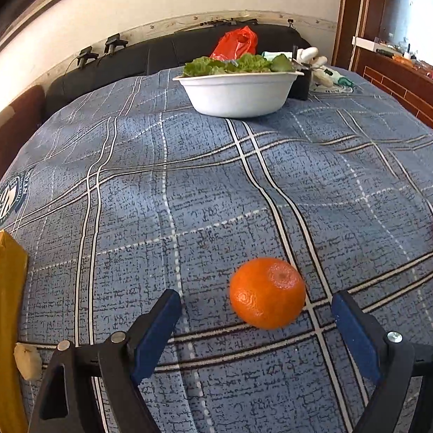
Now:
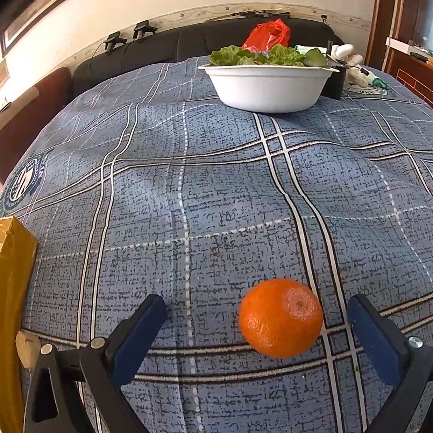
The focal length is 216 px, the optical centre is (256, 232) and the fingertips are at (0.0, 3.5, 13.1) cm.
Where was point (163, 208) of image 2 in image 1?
[150, 210]
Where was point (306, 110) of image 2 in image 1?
[275, 113]
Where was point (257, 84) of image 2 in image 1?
[228, 92]
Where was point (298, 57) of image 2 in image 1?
[265, 64]
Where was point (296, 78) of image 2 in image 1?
[264, 84]
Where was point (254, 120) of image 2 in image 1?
[227, 125]
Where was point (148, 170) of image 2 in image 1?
[132, 177]
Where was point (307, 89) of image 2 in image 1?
[275, 93]
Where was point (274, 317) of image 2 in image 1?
[260, 286]
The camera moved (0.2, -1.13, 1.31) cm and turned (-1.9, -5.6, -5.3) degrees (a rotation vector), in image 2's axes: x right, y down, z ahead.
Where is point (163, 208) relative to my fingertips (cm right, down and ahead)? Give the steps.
Match in image 1: (150, 210)
Lens distortion: too large to triangulate
Estimated depth: about 14.1 cm
Right of the camera: about -6.5 cm
Down from the camera: about -1.7 cm
From the fingertips = (right, down, depth) - fingertips = (-6.5, -1.7, 14.1) - (0.0, 3.5, 13.1) = (-6.5, -5.2, 1.0) cm
Is that point where the fingertips would close? no
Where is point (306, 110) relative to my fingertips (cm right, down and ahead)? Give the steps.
Match in image 1: (275, 113)
Lens distortion: too large to triangulate
Estimated depth: about 20.8 cm
Right of the camera: about 5.5 cm
Down from the camera: about -13.6 cm
From the fingertips = (right, down, depth) - fingertips = (5.5, -13.6, 20.8) - (0.0, 3.5, 13.1) = (5.5, -17.1, 7.7) cm
Is that point where the fingertips would close? no
